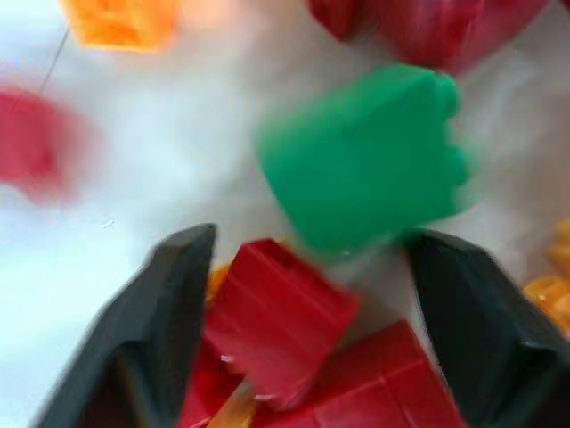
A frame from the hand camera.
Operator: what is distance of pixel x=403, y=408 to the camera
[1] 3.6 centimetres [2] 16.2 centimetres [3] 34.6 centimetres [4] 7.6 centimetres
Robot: [4]
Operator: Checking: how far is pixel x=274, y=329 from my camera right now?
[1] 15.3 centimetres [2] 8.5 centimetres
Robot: [2]
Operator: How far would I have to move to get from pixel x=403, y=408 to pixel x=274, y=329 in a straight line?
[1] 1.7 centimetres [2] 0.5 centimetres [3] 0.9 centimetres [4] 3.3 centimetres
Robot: [4]
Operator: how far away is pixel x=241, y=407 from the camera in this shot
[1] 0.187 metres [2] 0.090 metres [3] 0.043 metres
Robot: [2]
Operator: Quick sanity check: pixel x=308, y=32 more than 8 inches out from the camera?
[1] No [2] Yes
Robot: [1]
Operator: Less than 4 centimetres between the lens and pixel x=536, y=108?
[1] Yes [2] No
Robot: [2]
